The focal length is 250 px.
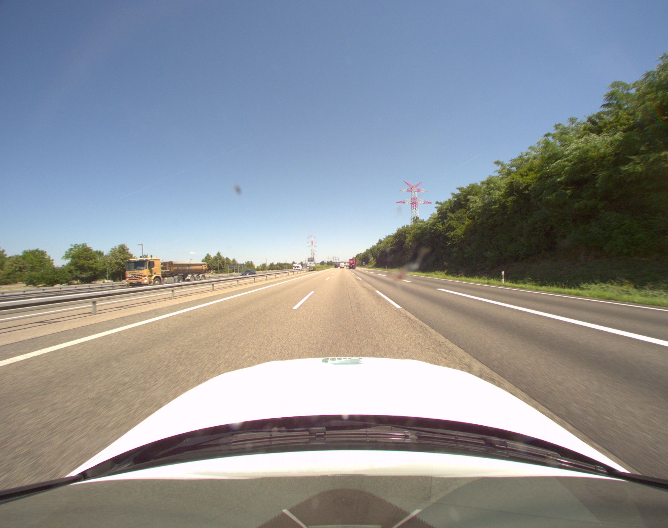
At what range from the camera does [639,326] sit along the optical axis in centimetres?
564

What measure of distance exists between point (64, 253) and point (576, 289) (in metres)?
76.2

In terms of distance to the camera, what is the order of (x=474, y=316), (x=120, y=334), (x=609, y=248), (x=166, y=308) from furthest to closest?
(x=609, y=248) > (x=166, y=308) > (x=474, y=316) > (x=120, y=334)

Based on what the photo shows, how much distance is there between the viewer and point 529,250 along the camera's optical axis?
64.8 feet

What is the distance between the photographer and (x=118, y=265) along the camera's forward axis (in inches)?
1957

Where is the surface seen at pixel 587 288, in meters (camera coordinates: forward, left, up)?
(12.42, -12.36, -1.26)

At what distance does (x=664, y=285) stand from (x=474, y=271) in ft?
49.6

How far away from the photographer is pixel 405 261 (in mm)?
59403

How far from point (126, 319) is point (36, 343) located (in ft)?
7.97

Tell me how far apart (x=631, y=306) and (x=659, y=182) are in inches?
348

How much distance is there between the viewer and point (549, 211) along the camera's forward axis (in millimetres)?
18004

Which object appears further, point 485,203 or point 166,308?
point 485,203

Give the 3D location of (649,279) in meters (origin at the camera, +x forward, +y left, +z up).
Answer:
(10.98, -13.65, -0.74)

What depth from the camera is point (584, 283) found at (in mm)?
13371

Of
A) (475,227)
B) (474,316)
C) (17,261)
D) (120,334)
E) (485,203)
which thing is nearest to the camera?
(120,334)

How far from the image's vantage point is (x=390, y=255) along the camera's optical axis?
244 feet

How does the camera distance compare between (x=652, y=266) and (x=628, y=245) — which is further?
(x=628, y=245)

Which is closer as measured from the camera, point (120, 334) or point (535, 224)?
point (120, 334)

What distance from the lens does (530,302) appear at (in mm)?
9380

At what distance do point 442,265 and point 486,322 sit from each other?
102 ft

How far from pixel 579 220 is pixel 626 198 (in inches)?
142

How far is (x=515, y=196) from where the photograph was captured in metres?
21.3

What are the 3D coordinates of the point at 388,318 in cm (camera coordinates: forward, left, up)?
(719, -144, -159)
